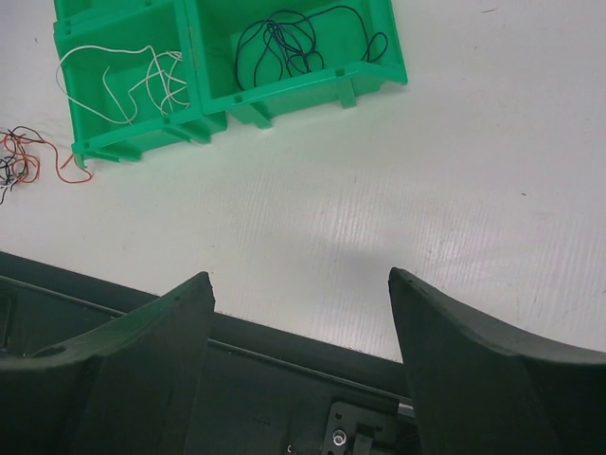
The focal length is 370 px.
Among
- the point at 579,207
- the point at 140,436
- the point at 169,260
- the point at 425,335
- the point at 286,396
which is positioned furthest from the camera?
the point at 169,260

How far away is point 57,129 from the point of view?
1.479 ft

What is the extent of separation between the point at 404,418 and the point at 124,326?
0.34m

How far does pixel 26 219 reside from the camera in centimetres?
46.0

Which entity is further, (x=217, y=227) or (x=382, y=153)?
(x=217, y=227)

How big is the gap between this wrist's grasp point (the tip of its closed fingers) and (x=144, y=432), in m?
0.08

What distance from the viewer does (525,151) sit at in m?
0.34

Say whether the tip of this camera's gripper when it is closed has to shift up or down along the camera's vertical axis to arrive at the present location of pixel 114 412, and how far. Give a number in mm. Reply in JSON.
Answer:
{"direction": "down", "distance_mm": 18}

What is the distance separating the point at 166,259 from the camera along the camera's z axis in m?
0.42

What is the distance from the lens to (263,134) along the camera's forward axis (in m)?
0.39

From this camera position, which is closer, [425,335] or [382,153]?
[425,335]

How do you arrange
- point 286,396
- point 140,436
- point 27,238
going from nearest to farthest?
1. point 140,436
2. point 286,396
3. point 27,238

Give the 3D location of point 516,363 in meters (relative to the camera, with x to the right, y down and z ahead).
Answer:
(0.035, 0.022, 0.061)

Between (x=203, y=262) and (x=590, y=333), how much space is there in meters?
0.38

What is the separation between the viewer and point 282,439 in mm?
381

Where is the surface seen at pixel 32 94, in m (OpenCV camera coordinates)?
(-0.341, -0.173, 0.459)

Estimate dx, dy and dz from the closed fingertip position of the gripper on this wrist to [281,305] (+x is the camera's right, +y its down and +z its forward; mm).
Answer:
(-22, 59, 237)

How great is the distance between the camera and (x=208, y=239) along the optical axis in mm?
406

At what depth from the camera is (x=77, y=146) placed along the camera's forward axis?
13.90 inches

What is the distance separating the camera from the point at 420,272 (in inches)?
14.03

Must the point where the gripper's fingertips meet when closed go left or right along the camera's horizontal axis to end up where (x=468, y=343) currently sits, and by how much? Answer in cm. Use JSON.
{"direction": "right", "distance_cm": 3.7}

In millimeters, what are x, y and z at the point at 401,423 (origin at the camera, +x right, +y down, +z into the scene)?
(94, 185, 355)

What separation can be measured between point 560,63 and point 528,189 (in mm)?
116

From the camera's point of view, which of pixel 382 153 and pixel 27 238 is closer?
pixel 382 153

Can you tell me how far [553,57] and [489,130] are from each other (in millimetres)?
84

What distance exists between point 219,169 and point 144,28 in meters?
0.15

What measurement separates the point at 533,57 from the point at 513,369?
374 millimetres
